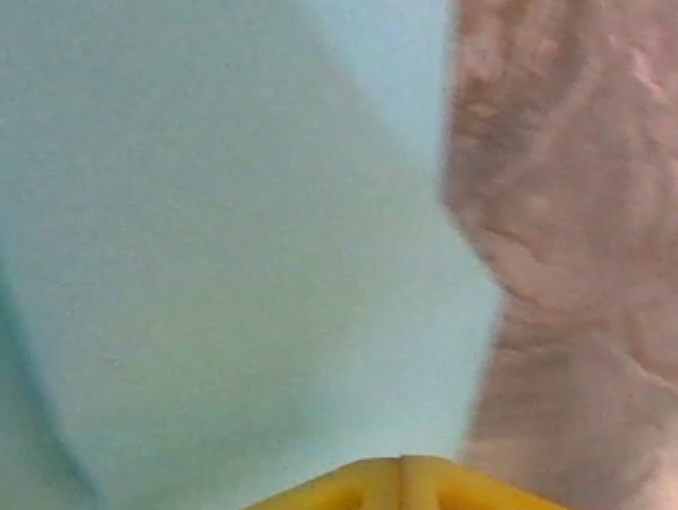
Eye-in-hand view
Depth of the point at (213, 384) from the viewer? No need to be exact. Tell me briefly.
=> 104 mm, roughly.
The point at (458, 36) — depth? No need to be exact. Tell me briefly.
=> Maybe 111 mm.
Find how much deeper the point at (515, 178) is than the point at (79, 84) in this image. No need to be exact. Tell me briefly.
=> Something like 47 mm.
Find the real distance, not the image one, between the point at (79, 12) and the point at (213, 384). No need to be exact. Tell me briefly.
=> Roughly 46 mm in a straight line.
